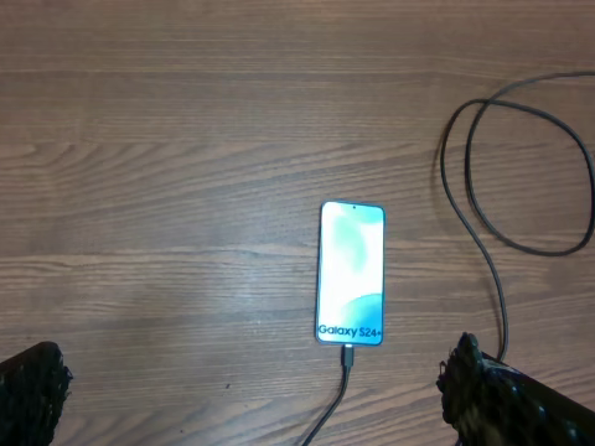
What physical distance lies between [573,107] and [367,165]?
1.070ft

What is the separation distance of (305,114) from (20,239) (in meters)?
0.347

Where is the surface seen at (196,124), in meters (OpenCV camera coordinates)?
(-0.118, -0.115, 0.461)

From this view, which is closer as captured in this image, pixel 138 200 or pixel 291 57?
pixel 138 200

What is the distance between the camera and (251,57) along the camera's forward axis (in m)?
0.495

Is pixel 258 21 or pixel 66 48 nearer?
pixel 66 48

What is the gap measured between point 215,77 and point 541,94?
448 mm

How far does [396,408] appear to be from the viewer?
1.466ft

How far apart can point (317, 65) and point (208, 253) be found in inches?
10.85

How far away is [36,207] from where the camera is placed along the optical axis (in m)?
0.401

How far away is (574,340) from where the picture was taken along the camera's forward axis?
51.5cm

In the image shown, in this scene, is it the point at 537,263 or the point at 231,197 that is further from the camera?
the point at 537,263

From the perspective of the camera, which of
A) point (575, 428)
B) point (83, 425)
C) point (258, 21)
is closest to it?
point (575, 428)

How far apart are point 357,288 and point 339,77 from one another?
0.869ft

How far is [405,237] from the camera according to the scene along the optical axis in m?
0.491

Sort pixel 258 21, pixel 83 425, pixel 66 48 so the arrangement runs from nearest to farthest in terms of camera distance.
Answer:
pixel 83 425, pixel 66 48, pixel 258 21

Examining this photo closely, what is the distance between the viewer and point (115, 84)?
44.9 cm

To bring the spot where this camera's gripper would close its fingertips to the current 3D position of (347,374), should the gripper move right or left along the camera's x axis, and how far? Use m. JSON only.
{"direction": "right", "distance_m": 0.062}

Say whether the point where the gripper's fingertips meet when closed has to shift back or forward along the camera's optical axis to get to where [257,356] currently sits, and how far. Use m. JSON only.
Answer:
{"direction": "forward", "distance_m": 0.329}

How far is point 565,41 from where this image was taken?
2.018ft

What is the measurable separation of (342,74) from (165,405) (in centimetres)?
43.6

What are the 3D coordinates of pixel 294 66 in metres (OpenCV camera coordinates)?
(-0.005, -0.197, 0.506)

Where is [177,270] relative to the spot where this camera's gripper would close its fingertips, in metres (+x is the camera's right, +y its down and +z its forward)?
(-0.119, 0.017, 0.327)

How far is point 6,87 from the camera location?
1.376ft

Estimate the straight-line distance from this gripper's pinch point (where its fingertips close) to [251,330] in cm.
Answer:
34.5

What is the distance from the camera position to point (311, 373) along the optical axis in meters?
0.433

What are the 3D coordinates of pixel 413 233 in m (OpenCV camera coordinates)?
(0.137, 0.013, 0.495)
